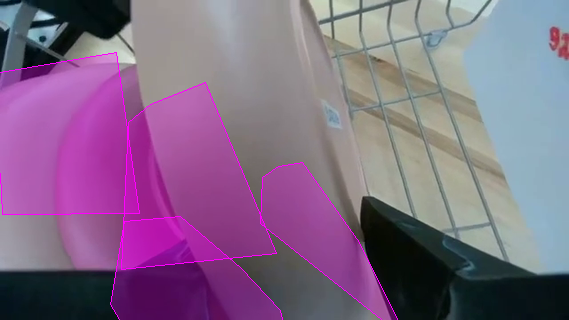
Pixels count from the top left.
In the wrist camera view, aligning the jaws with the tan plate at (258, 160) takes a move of two centimetres left and three centimetres up.
